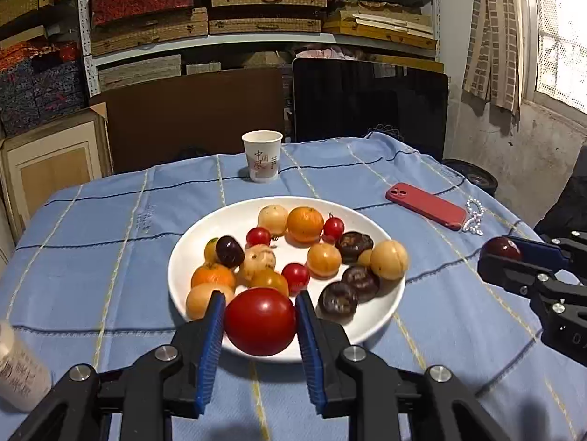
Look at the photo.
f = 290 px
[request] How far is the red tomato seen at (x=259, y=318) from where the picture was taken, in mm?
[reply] 106 millimetres
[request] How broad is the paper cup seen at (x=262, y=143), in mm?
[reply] 57 millimetres
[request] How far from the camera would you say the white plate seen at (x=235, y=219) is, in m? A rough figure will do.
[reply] 0.38 metres
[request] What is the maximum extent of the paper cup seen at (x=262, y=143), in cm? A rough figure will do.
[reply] 10 centimetres
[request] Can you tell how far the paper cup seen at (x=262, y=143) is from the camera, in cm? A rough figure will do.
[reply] 47 centimetres
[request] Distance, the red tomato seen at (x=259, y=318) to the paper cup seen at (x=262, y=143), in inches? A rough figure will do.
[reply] 16 inches
